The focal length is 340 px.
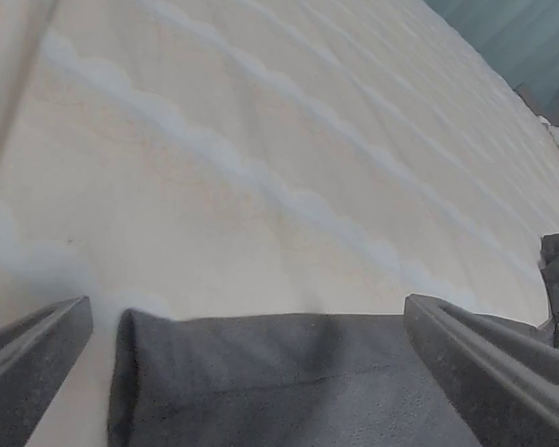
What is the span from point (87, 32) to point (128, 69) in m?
0.03

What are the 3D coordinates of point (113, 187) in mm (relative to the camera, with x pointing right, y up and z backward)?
(-58, 11, -113)

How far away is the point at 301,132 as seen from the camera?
0.625 ft

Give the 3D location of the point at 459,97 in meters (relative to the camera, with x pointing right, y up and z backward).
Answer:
(0.281, 0.180, -0.473)

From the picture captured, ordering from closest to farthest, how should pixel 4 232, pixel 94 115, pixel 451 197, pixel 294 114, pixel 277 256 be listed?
pixel 4 232 → pixel 94 115 → pixel 277 256 → pixel 294 114 → pixel 451 197

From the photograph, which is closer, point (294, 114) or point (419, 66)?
point (294, 114)

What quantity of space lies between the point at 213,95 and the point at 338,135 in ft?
0.29

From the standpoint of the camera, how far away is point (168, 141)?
0.13 m

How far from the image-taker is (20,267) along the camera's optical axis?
8.6 cm

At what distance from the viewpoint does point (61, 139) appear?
4.16 inches

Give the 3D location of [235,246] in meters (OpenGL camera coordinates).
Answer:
(-0.017, -0.009, -0.136)

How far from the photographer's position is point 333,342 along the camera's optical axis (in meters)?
0.13

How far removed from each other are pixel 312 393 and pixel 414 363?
61 millimetres

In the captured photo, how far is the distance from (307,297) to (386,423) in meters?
0.06

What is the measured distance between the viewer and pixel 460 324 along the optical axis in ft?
0.28

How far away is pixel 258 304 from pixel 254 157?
6.8cm

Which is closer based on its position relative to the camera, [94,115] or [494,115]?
[94,115]

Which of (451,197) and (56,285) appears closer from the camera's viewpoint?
(56,285)

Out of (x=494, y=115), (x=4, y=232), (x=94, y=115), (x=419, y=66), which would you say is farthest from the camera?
(x=494, y=115)

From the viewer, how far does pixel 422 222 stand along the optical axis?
0.23 metres

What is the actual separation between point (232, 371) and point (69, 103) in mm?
111

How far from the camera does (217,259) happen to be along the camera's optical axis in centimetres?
12.9

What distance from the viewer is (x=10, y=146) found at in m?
0.09
